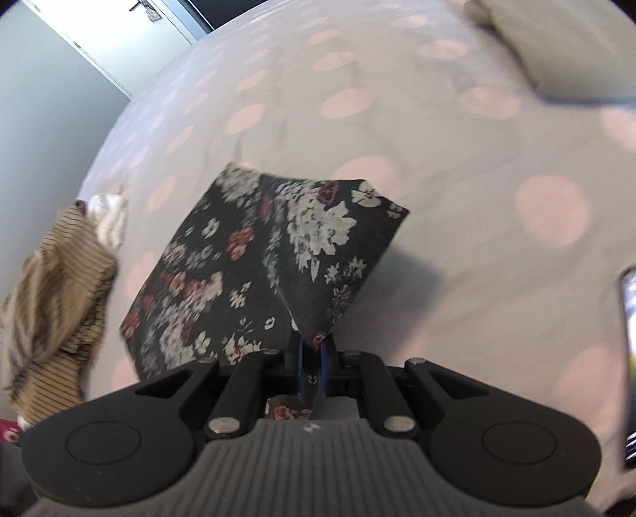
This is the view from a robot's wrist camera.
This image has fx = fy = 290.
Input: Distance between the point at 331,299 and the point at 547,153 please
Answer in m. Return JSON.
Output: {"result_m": 0.207}
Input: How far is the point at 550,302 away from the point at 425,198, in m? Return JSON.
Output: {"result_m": 0.115}
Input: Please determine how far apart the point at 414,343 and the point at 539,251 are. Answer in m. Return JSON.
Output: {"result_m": 0.101}
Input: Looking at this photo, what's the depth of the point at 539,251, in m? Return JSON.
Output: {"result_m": 0.149}
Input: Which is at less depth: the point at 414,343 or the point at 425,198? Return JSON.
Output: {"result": "point at 414,343"}
